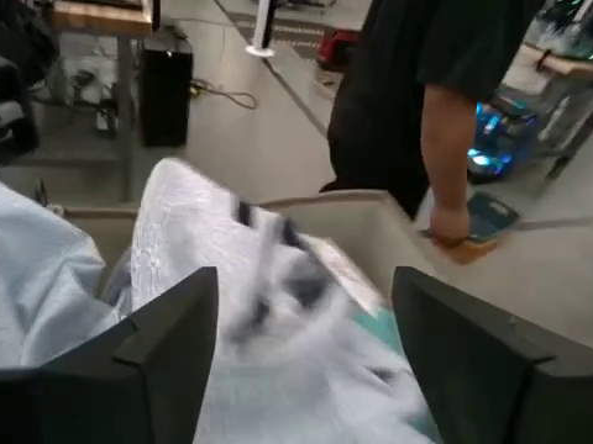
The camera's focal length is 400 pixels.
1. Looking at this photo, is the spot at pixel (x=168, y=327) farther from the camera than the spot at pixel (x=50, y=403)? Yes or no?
Yes.
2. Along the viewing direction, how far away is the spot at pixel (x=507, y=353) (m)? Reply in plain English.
Looking through the camera, the spot at pixel (x=507, y=353) is about 0.064 metres away.
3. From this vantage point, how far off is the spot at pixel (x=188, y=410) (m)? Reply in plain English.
The range from the camera to the spot at pixel (x=188, y=410) is 0.079 metres.
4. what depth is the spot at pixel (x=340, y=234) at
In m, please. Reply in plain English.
From the viewpoint of this photo, the spot at pixel (x=340, y=234) is 0.383 metres away.
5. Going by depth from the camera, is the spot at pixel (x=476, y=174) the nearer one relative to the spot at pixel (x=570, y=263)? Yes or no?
No.
